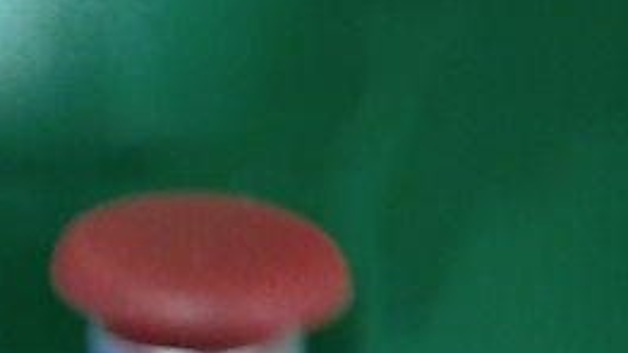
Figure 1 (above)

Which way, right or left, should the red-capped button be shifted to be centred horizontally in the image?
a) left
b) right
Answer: b
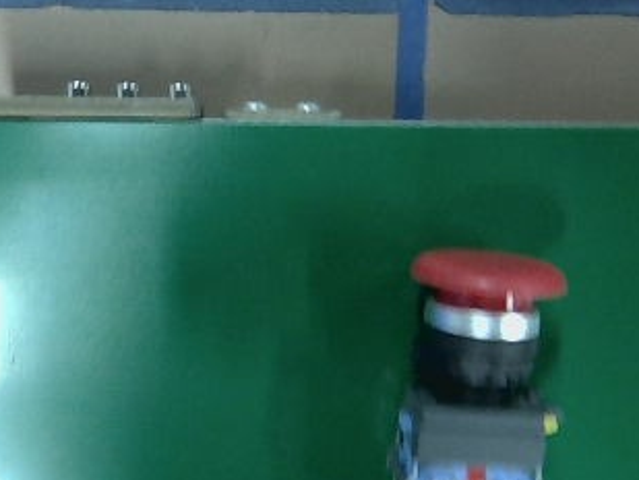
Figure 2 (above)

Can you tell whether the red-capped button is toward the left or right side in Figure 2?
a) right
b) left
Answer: a
